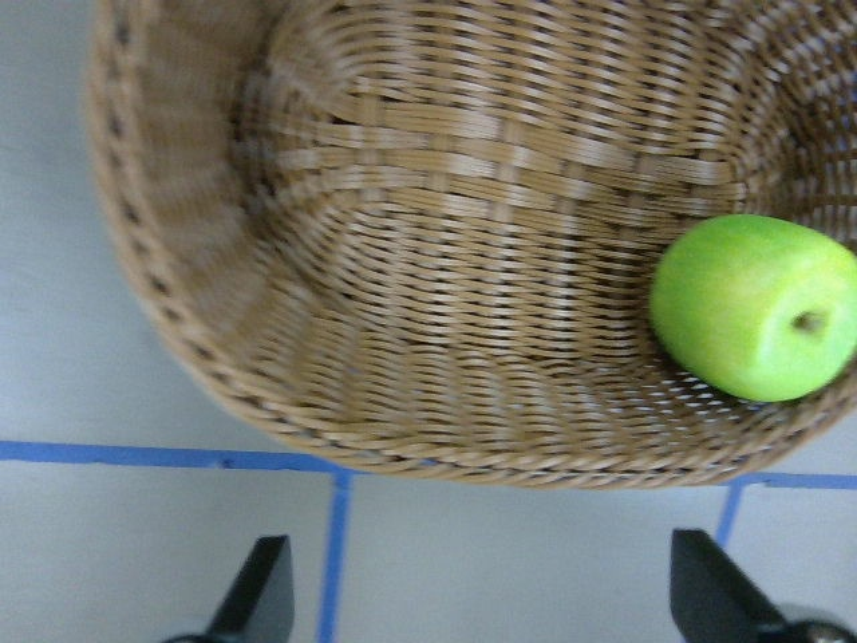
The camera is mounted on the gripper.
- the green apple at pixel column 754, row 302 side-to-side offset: Right by 4.8 inches
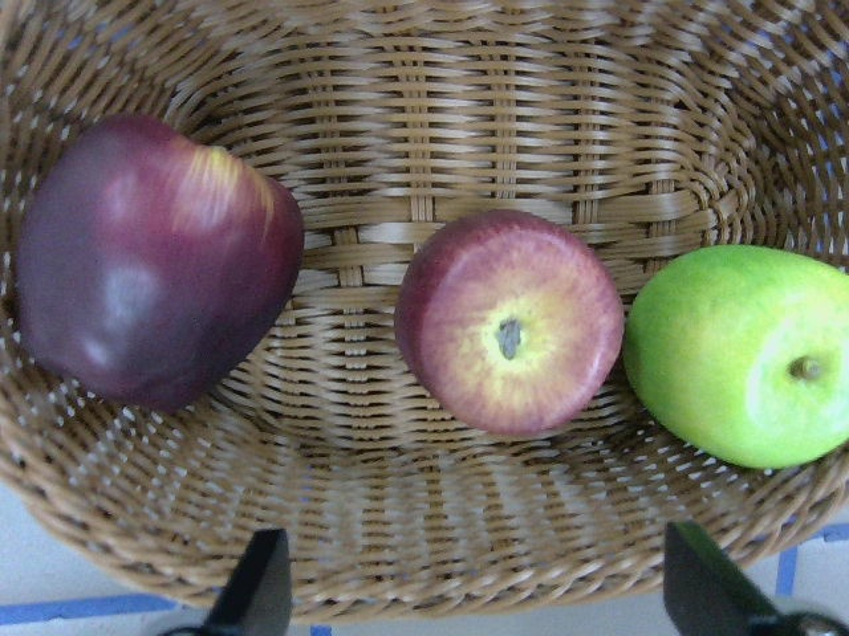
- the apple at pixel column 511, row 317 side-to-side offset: Right by 0.5 inches
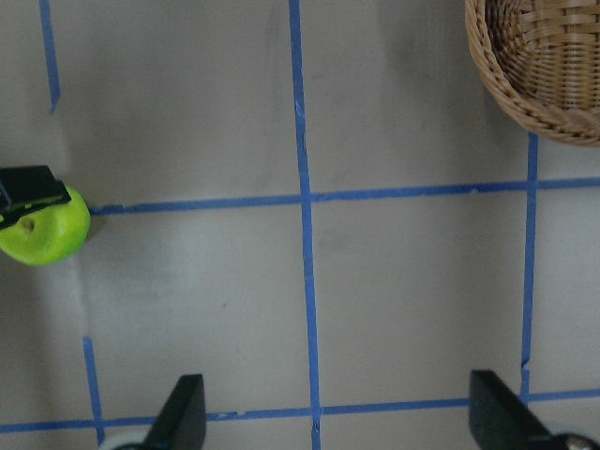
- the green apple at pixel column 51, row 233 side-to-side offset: Left by 9.3 inches
